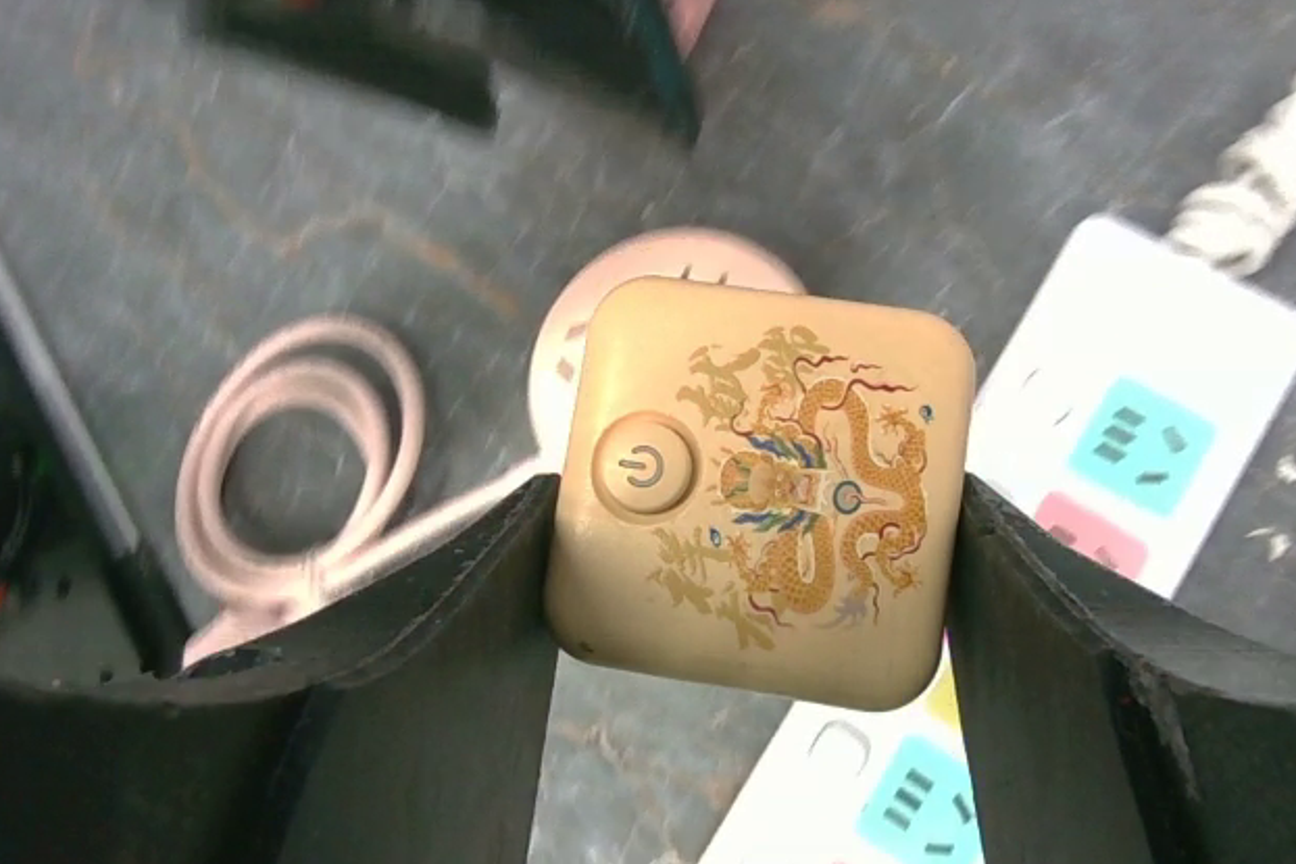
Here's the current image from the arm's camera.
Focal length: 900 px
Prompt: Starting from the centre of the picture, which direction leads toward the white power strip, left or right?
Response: right

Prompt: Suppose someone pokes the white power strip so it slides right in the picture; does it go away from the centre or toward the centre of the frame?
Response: away from the centre

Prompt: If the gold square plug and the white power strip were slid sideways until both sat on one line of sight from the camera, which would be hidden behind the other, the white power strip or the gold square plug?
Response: the white power strip

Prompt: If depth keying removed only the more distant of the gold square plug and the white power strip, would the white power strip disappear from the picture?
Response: yes

